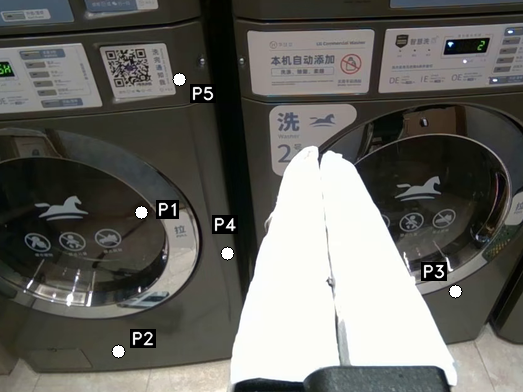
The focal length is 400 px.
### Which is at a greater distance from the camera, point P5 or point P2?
point P2

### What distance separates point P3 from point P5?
85.0 centimeters

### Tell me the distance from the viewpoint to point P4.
95.6 centimeters

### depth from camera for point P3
102.6 centimeters

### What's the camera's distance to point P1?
85.1 centimeters

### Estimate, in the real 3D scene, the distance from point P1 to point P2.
54.4 centimeters

